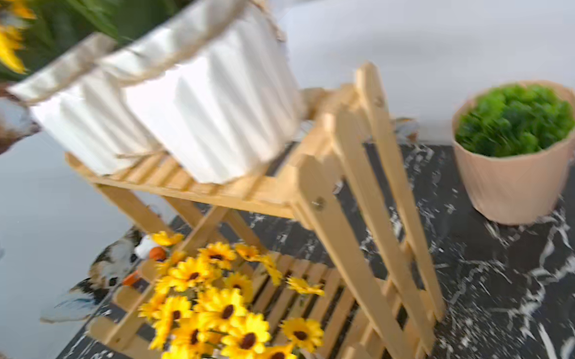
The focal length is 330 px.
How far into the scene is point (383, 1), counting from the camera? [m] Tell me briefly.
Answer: Looking through the camera, point (383, 1) is about 0.494 m away.
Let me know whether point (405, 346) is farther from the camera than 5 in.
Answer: yes
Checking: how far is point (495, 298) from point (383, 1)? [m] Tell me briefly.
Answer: The straight-line distance between point (495, 298) and point (383, 1) is 0.410 m.
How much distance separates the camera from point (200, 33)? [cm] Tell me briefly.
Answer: The estimated depth of point (200, 33) from the camera is 17.5 cm.
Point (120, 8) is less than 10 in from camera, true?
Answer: yes
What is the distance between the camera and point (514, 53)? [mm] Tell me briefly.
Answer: Point (514, 53) has a depth from the camera of 425 mm.
